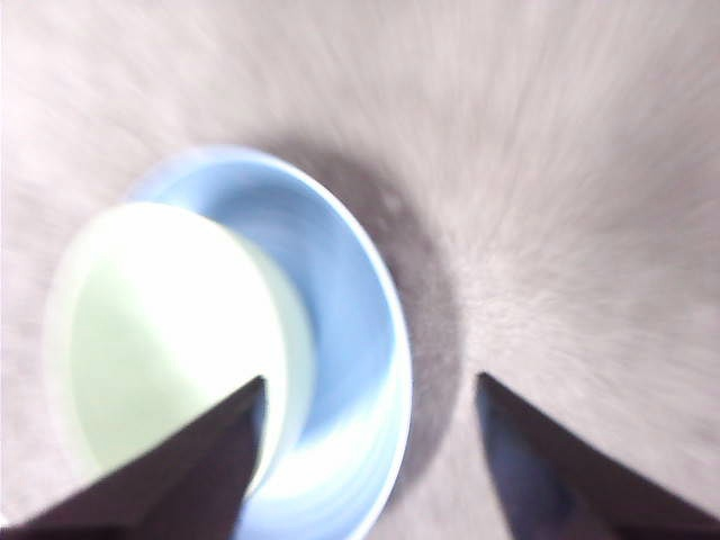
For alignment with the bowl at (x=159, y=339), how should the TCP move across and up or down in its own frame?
11.0 centimeters to the left; 5.8 centimeters down

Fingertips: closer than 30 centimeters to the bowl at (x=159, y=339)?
Yes

